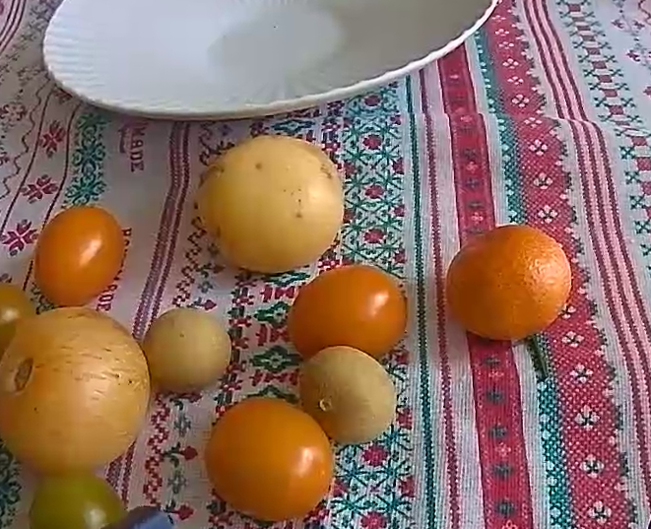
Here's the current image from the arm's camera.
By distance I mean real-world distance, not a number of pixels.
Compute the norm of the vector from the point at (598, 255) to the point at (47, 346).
About 18.4 centimeters, straight-line.
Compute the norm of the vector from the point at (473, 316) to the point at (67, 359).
About 12.0 centimeters, straight-line.
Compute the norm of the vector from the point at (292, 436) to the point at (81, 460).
About 6.2 centimeters, straight-line.
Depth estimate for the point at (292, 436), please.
Approximately 18.9 centimeters.
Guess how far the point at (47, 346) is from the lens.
19.8 centimeters.
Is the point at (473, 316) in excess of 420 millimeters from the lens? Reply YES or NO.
NO
